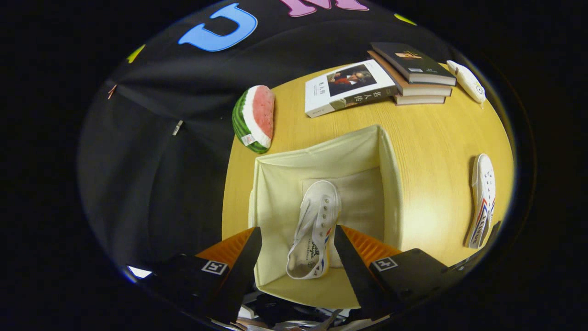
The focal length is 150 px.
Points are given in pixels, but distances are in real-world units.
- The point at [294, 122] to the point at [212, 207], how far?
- 80.0cm
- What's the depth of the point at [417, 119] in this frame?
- 26.7cm
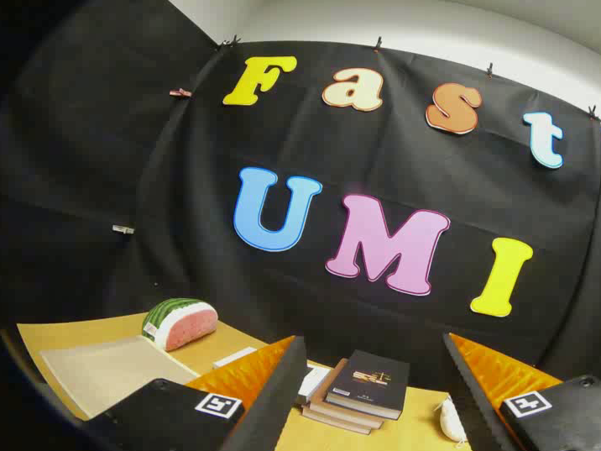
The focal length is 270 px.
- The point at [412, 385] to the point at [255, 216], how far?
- 89.1cm
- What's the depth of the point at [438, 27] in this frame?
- 85.6cm
